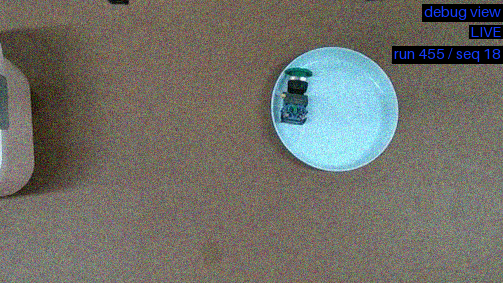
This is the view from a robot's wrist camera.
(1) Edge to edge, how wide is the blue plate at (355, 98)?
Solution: 18.5 cm.
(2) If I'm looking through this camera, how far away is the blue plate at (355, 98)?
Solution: 59.2 cm.
